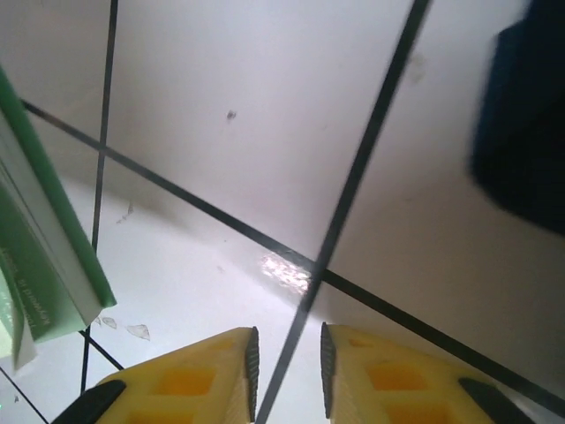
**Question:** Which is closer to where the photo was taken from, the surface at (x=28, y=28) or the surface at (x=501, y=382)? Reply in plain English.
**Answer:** Closer: the surface at (x=501, y=382)

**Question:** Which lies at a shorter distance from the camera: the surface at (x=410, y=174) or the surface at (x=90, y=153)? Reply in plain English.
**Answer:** The surface at (x=410, y=174) is closer.

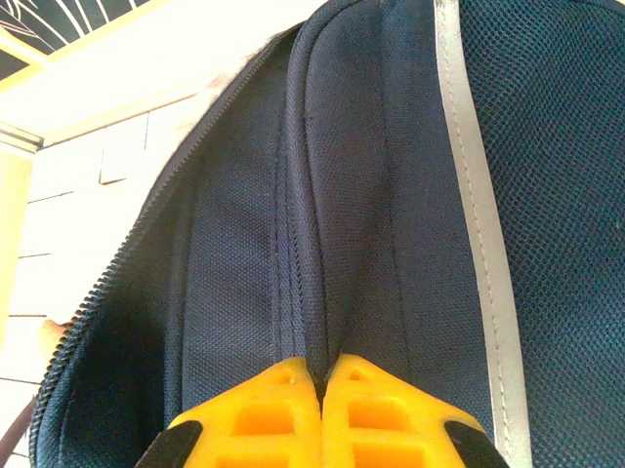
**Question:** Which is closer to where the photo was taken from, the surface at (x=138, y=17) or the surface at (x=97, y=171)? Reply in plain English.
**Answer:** Closer: the surface at (x=138, y=17)

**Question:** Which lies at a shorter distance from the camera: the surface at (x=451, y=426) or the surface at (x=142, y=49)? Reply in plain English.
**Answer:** The surface at (x=451, y=426) is closer.

